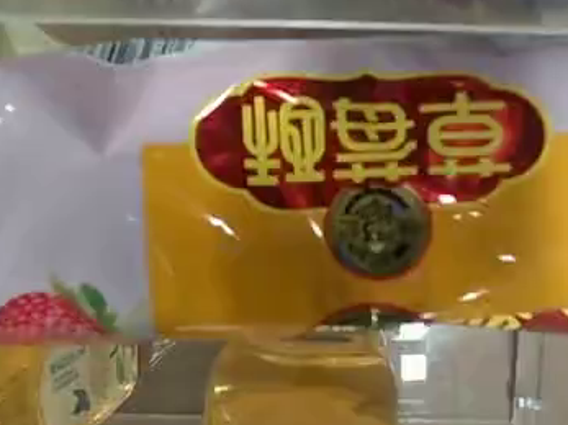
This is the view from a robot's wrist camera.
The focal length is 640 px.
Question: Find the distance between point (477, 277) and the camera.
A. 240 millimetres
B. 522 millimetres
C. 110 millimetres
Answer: C

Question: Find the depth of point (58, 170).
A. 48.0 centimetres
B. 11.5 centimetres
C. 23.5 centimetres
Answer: B

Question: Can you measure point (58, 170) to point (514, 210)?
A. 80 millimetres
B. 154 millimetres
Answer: A

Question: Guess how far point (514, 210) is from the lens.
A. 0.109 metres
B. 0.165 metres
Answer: A

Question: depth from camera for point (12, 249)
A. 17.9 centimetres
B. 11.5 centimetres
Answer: B

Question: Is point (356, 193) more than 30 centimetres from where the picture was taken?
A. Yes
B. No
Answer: B

